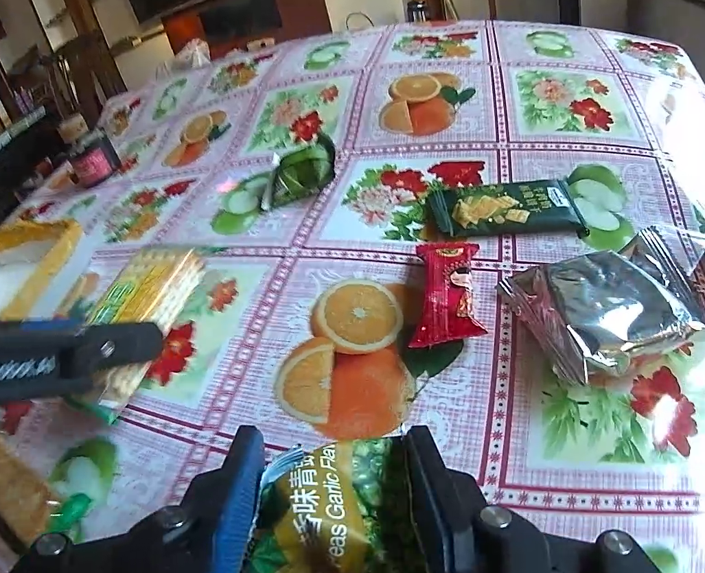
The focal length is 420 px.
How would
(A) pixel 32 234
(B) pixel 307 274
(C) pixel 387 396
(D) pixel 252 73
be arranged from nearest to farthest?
(C) pixel 387 396 → (B) pixel 307 274 → (A) pixel 32 234 → (D) pixel 252 73

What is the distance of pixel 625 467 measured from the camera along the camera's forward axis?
0.409ft

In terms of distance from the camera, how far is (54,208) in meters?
0.418

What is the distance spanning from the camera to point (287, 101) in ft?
1.279

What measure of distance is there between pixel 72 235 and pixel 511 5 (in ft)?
7.010

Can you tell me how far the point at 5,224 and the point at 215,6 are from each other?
7.442 feet

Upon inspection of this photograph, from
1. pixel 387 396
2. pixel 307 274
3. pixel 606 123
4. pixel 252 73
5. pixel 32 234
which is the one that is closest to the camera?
pixel 387 396

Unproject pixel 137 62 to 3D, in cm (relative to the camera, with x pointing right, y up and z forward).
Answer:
(-143.8, 158.3, 234.6)

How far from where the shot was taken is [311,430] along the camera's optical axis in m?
0.166

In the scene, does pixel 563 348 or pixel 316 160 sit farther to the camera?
pixel 316 160

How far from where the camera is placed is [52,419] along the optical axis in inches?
7.48

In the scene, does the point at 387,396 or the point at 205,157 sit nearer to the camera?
the point at 387,396

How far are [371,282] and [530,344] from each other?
8.7 cm

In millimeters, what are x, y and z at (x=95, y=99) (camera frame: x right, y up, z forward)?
(-1027, 797, 1376)

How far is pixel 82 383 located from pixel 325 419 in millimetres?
97

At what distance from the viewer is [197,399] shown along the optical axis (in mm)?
186

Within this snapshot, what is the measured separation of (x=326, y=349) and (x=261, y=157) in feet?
0.740

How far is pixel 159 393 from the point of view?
0.192m

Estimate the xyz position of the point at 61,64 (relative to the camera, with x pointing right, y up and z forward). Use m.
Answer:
(-1.043, 0.853, 1.124)

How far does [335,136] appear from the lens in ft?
1.120

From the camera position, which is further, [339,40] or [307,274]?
[339,40]

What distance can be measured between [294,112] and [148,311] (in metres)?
0.268

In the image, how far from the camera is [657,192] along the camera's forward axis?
22.6 centimetres
